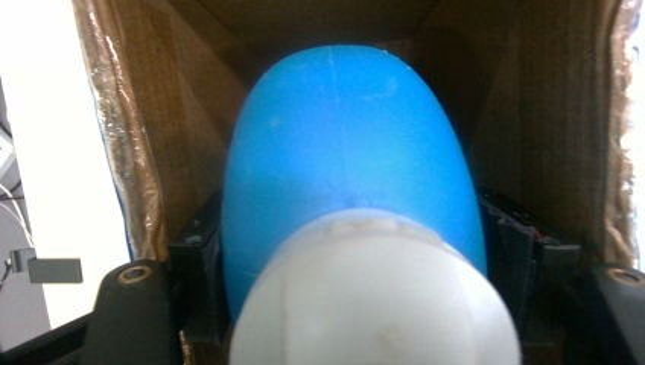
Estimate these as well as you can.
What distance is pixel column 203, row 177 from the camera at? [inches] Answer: Around 3.3 inches.
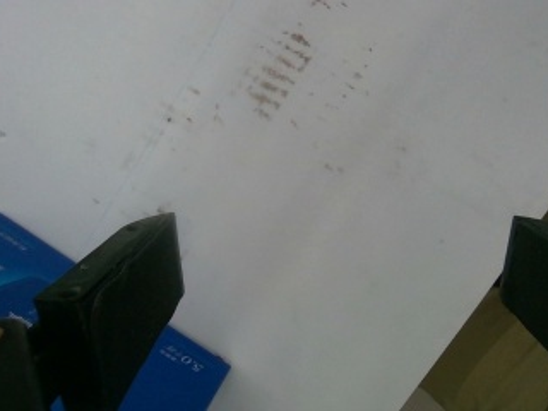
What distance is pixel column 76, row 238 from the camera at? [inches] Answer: Around 13.0 inches.
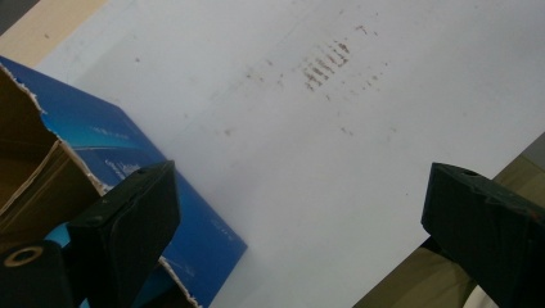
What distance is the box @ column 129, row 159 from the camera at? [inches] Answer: Around 10.1 inches.
